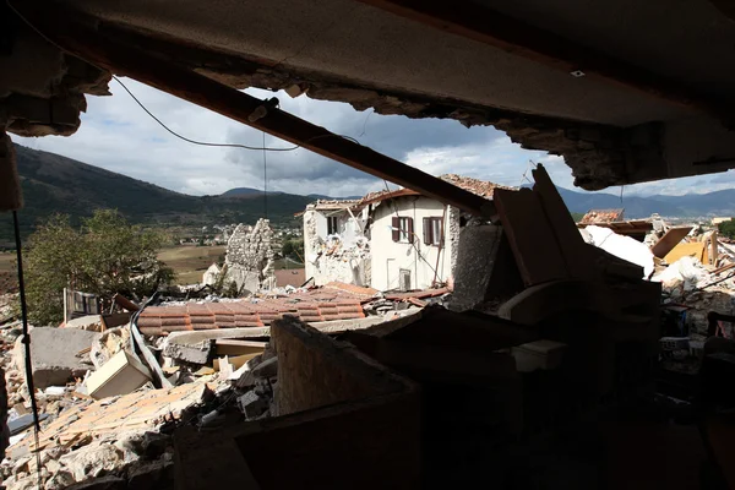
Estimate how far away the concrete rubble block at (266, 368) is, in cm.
544.9
